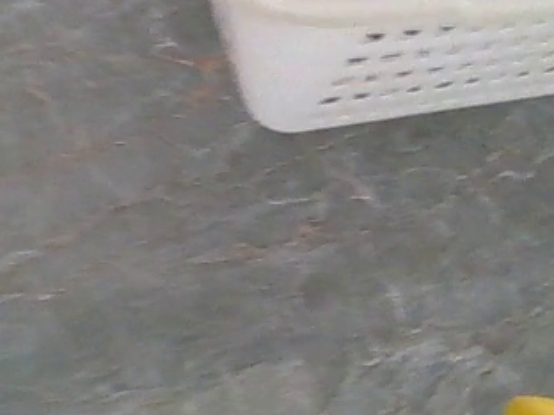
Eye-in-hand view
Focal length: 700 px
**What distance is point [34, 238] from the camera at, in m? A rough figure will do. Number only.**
0.23

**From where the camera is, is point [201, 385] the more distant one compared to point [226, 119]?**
no

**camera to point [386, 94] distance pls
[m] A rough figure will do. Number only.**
0.24

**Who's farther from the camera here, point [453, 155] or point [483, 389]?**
point [453, 155]

